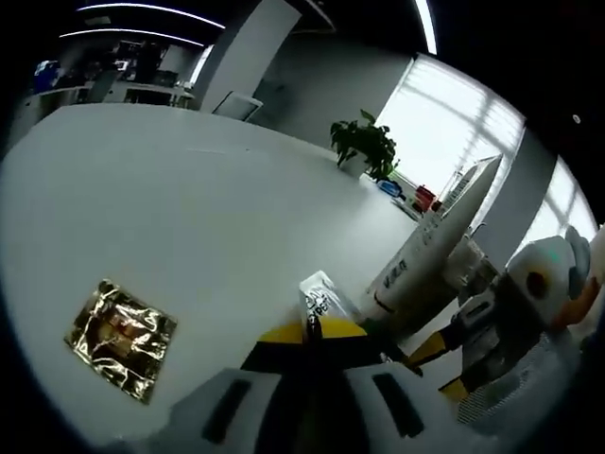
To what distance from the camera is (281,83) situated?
8.615 feet

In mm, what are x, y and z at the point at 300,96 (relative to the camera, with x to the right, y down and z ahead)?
(-102, -1935, 2540)

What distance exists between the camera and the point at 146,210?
0.151 meters

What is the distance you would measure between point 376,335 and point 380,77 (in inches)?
113.57

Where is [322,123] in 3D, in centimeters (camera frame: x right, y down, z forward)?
(21.8, -141.2, 248.2)

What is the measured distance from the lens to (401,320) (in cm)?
15.4

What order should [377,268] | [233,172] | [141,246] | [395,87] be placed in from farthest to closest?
[395,87] > [233,172] > [377,268] > [141,246]

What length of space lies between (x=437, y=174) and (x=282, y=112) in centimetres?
238.6

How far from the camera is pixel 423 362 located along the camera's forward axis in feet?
0.401

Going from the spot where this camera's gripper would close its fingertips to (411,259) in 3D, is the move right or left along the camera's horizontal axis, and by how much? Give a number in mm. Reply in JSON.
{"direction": "right", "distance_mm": 85}

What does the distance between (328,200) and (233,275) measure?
31.0 centimetres

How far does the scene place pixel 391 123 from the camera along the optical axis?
209.3cm

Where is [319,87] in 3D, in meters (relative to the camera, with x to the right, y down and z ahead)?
(0.188, -1.995, 2.368)

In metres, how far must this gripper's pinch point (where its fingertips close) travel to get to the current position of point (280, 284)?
0.050

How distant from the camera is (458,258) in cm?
12.7

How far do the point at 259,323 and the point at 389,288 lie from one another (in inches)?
4.20

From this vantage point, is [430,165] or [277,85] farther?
[277,85]

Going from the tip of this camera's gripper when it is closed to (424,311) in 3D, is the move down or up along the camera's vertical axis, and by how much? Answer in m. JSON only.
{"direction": "down", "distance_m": 0.025}

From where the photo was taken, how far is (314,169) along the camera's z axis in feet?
2.056

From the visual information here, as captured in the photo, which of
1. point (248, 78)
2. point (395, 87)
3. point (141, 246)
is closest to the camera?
point (141, 246)

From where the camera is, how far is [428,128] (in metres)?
1.872

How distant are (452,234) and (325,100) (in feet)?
9.426

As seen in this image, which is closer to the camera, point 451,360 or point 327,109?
point 451,360

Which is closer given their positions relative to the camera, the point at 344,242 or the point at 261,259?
the point at 261,259

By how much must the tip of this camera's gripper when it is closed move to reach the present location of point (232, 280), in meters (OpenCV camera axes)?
(-0.057, -0.008, 0.023)

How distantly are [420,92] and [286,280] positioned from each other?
2.783 meters

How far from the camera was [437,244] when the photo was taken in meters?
0.124
